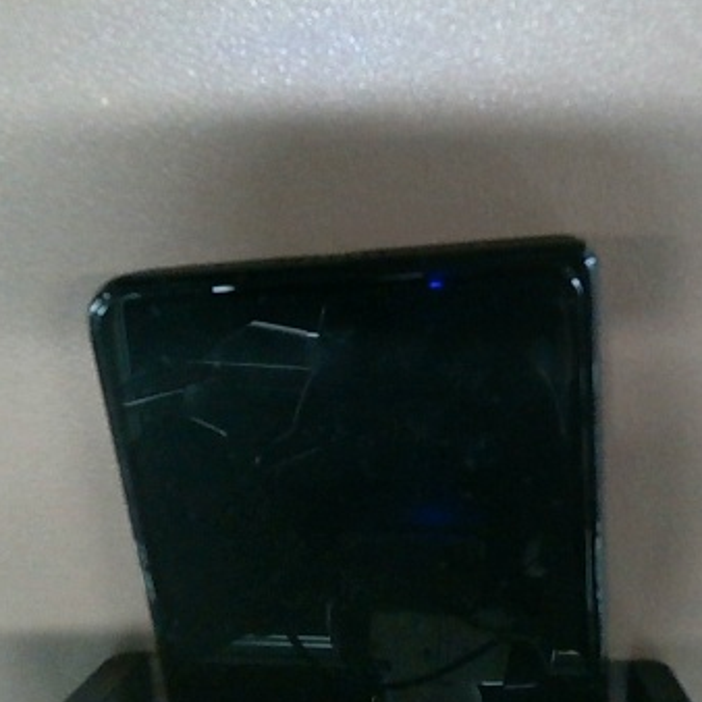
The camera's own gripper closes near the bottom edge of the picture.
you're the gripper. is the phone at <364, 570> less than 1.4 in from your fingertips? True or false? false
